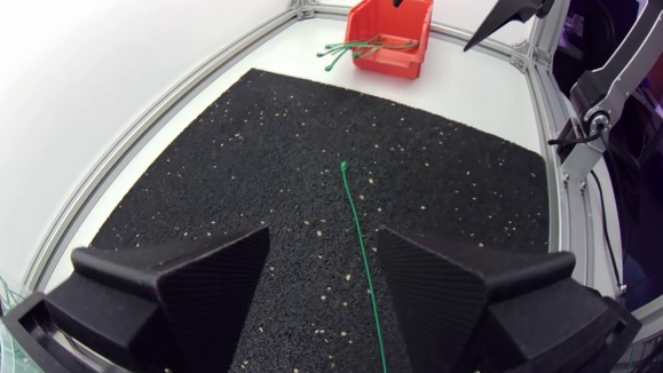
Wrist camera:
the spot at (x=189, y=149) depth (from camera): 0.37m
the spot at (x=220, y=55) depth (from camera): 0.51m
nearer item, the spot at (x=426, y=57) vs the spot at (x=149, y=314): The spot at (x=149, y=314)
